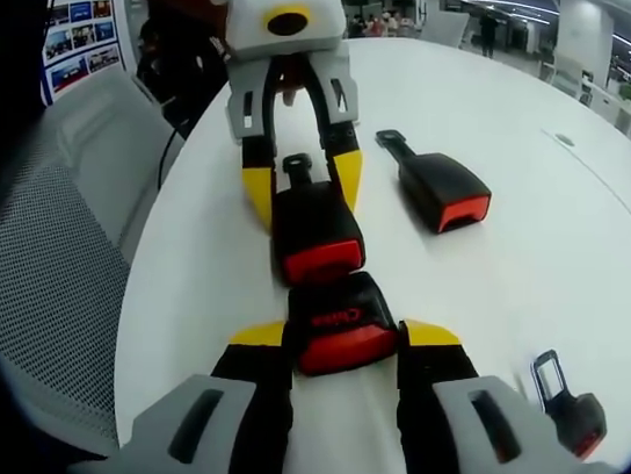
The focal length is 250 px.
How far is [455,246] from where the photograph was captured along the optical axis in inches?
6.03

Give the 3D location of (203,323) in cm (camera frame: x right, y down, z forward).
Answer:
(-7.4, 5.8, 14.4)

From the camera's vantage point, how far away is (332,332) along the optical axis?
103 mm

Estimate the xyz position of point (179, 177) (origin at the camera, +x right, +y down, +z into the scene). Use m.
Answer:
(-0.179, -0.074, 0.278)

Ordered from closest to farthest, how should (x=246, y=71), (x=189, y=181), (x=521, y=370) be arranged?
1. (x=521, y=370)
2. (x=246, y=71)
3. (x=189, y=181)

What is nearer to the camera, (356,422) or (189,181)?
(356,422)

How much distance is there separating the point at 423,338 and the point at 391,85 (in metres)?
0.477

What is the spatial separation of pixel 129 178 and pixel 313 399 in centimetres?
35.9

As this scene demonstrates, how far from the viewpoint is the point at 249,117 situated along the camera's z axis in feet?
0.493

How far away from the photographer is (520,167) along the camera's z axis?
0.654 ft

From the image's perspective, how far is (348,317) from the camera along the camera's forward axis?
10.7cm

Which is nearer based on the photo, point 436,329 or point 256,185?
point 436,329

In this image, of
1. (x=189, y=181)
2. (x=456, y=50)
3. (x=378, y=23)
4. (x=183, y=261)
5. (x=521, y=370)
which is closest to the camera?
(x=521, y=370)

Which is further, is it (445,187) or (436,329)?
(445,187)

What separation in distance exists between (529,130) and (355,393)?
0.431 m

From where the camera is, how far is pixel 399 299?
0.137m

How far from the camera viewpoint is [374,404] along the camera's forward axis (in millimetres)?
100

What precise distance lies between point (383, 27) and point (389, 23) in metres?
0.134

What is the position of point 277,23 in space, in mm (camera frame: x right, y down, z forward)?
(-24, -115, 95)

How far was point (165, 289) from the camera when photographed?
0.165 metres

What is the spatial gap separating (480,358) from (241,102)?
0.718 feet

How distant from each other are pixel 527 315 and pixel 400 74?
55.4 cm

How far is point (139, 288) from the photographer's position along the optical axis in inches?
6.61
